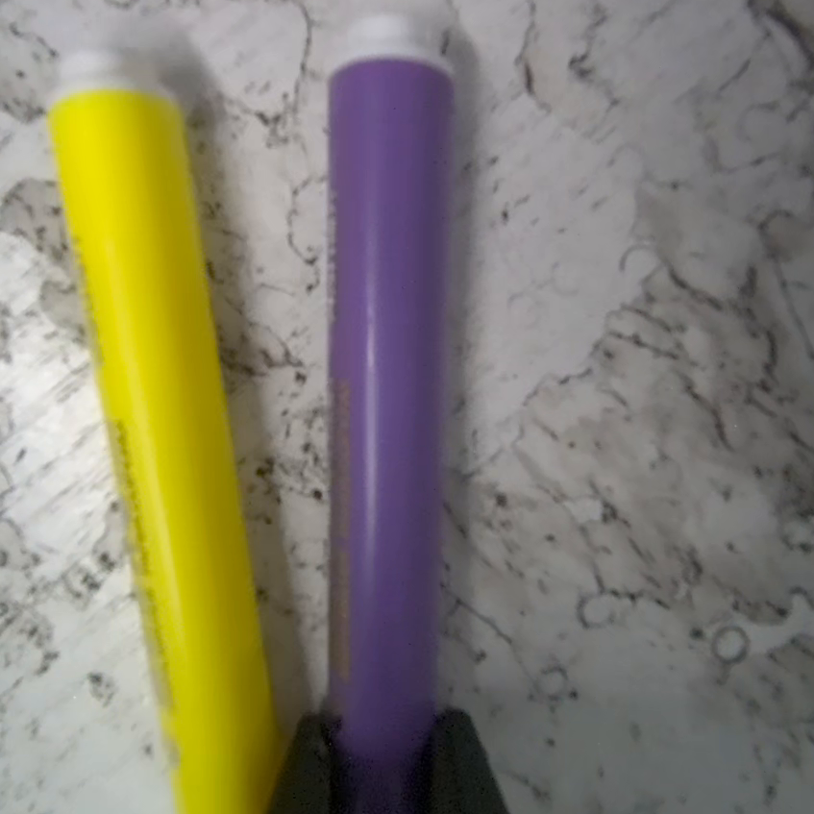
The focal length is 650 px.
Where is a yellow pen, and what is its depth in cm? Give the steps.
Location: (156, 472)
Edge pixels: (122, 500), (237, 480)
Span in pixels = sqrt((237 - 122)^2 + (500 - 480)^2) = 117 px
Real span: about 1.4 cm
Depth = focal length * real span / span in pixels = 650 * 1.4 / 117 = 7.8 cm
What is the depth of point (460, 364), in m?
0.090
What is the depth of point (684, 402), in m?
0.090
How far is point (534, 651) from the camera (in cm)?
9.5
